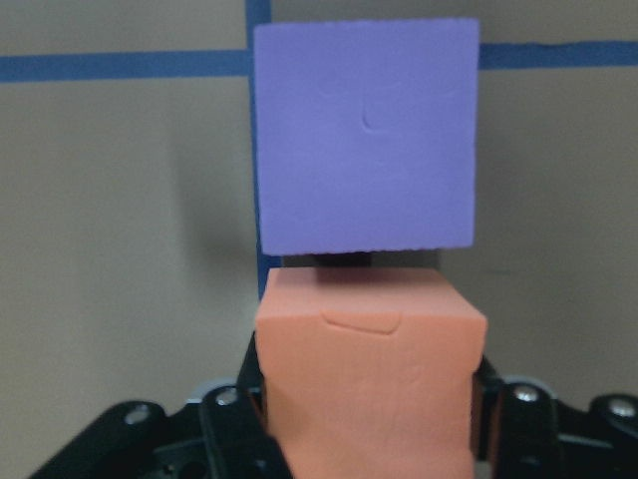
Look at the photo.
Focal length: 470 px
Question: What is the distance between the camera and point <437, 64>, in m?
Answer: 0.120 m.

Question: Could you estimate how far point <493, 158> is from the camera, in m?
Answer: 0.186 m.

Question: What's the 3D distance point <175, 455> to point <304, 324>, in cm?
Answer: 4.1 cm.

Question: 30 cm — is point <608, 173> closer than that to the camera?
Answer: Yes.

